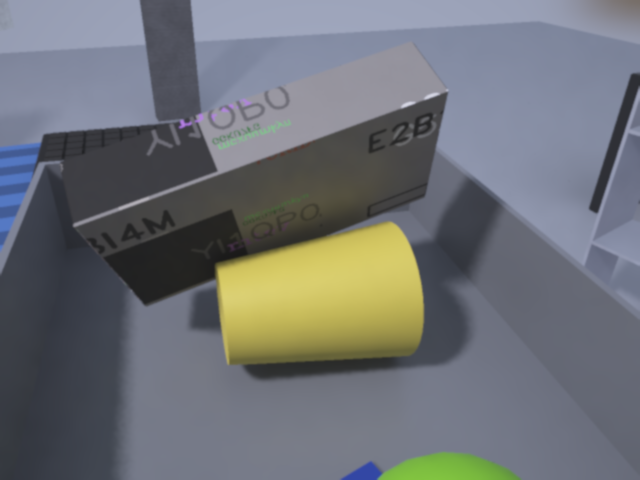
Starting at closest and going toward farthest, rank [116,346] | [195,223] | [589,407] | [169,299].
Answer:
[195,223], [589,407], [116,346], [169,299]

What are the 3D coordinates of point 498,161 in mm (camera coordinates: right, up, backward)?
(768, 338, -2322)

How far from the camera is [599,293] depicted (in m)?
0.274

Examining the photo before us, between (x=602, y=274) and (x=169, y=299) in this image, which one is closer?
(x=169, y=299)

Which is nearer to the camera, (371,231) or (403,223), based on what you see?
(371,231)

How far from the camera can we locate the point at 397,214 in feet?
1.597

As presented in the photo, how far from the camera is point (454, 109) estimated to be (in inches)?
115.76

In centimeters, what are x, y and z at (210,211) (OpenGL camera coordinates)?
(-5.3, 1.4, -26.3)

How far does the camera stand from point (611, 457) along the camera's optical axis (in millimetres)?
271

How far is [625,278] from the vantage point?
1.580 meters

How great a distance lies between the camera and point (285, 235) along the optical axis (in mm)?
312

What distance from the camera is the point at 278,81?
335.2cm

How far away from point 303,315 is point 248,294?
0.030 meters

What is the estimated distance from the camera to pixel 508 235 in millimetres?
345

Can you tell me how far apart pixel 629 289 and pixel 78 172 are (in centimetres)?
163.1

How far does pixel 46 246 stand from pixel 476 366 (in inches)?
11.43
